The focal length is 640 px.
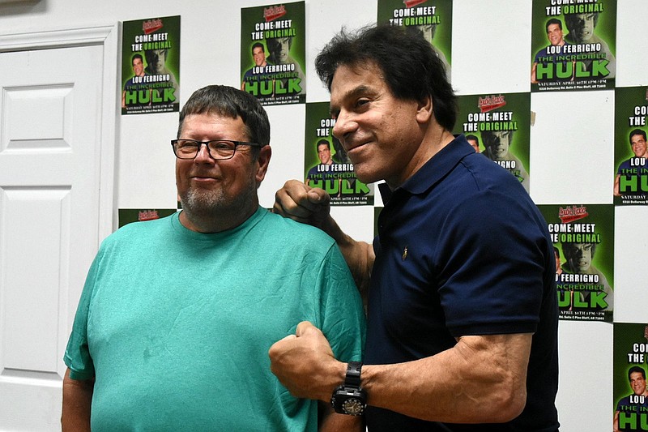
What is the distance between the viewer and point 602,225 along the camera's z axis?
188 centimetres

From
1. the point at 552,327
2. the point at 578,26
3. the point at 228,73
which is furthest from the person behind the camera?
the point at 228,73

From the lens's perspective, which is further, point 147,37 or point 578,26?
point 147,37

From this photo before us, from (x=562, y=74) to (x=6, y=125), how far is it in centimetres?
206

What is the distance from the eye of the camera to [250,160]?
1.42 meters

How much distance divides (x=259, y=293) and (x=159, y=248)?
10.9 inches

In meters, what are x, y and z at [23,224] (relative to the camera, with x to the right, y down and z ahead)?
(-1.17, 0.03, 2.48)

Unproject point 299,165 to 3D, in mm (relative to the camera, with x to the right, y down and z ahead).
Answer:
(-85, -173, 2189)

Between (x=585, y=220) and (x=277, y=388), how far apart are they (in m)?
1.12

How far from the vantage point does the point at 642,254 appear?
6.05ft

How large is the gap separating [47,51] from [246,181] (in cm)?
149

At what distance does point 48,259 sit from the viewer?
8.03 feet

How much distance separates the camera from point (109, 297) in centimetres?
139

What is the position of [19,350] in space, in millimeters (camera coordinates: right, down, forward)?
(-1175, 518, 2453)

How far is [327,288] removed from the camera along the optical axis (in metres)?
1.32

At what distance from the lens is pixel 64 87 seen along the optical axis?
2449 mm

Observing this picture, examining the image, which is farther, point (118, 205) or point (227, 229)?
point (118, 205)

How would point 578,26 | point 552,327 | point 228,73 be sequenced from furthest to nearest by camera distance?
point 228,73, point 578,26, point 552,327

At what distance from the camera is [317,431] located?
1.31m

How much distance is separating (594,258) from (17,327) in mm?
2092

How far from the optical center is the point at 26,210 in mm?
2482

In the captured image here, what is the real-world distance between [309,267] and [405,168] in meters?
0.30

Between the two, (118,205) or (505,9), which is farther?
(118,205)
